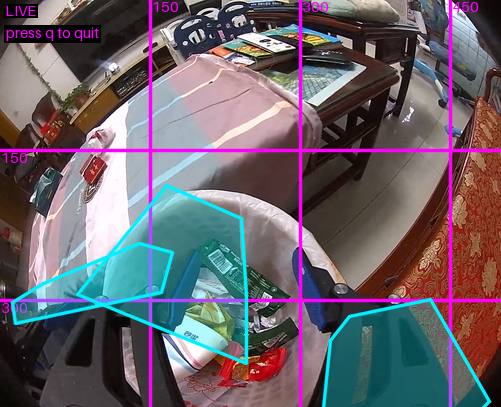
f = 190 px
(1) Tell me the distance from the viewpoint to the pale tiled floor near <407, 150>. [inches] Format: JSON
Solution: {"result_in": 25.1}
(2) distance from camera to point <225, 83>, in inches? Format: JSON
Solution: {"result_in": 12.5}
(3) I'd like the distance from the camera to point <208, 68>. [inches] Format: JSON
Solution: {"result_in": 15.3}
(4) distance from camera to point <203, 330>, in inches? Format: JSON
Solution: {"result_in": 7.9}
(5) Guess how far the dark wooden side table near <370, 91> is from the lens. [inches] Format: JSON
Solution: {"result_in": 10.0}
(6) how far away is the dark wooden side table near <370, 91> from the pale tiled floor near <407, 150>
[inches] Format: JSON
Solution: {"result_in": 25.3}
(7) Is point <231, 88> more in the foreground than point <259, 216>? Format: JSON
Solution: {"result": false}
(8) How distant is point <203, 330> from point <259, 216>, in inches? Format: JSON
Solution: {"result_in": 6.4}
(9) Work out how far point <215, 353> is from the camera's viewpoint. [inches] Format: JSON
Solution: {"result_in": 7.2}
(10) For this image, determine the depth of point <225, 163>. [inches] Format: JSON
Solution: {"result_in": 9.1}
